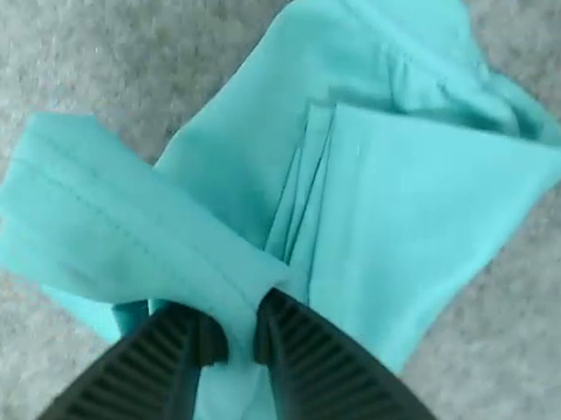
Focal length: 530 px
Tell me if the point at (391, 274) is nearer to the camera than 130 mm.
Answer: no
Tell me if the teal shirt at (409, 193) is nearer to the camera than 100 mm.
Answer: no
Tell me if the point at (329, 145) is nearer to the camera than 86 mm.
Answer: no
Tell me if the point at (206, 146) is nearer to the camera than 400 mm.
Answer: yes
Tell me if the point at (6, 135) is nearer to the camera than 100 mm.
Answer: no
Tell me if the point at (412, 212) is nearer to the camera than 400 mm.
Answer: yes
